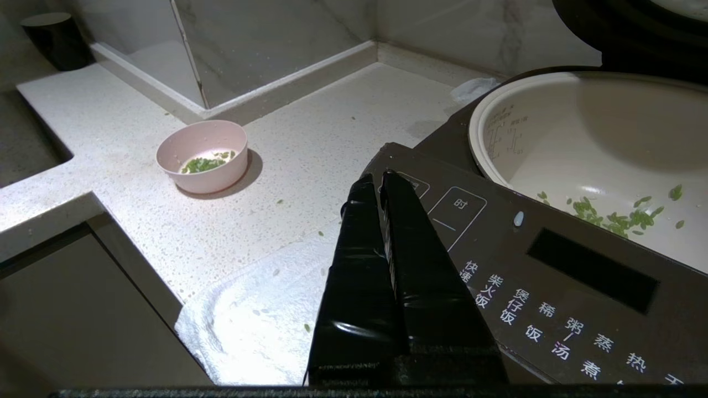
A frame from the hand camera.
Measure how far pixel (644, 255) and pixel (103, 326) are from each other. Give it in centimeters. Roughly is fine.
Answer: 74 centimeters
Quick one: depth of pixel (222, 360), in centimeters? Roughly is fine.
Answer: 30 centimeters
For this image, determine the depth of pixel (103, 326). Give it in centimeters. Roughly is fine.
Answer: 61 centimeters
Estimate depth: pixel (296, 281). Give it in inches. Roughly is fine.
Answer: 14 inches
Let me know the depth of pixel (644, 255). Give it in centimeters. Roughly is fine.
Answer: 14 centimeters
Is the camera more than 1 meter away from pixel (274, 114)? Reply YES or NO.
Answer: NO
